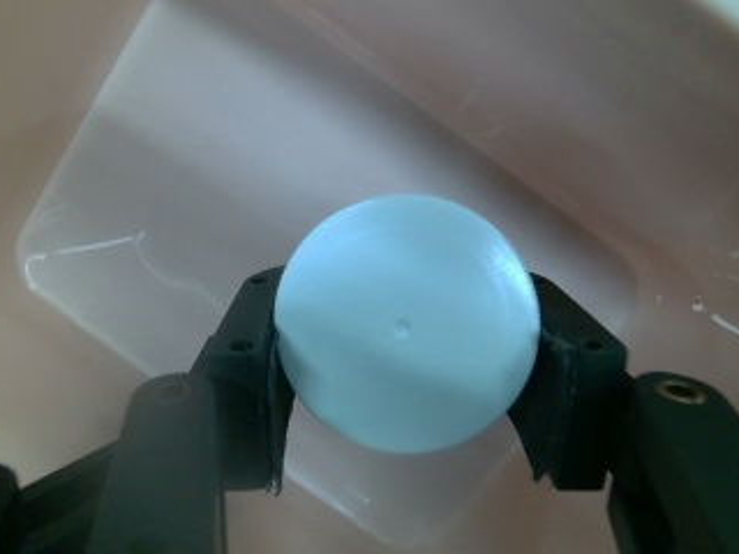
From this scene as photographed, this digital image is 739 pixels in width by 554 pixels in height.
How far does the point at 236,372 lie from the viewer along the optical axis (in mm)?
74

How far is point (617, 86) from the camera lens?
169 mm

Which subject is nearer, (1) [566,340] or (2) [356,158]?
(1) [566,340]

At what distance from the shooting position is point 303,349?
0.270 feet

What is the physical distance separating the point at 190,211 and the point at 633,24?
16.4 cm

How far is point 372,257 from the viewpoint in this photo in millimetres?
81

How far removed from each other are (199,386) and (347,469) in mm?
144

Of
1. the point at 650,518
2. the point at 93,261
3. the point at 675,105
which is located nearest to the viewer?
the point at 650,518

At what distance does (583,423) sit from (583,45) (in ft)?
0.456

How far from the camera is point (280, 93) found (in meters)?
0.175

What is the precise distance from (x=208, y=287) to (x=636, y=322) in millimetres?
157

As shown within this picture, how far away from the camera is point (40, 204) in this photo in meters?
0.187

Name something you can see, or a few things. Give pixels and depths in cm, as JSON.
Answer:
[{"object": "ball", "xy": [405, 319], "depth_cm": 8.0}]

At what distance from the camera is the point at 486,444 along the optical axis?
0.194 metres

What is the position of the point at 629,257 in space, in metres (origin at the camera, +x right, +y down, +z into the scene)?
(0.090, -0.007, 0.179)

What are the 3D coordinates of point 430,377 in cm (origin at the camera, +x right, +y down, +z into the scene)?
(1.0, 1.6, 8.0)

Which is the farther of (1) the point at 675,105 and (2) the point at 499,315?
(1) the point at 675,105

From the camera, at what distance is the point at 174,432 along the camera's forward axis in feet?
0.197
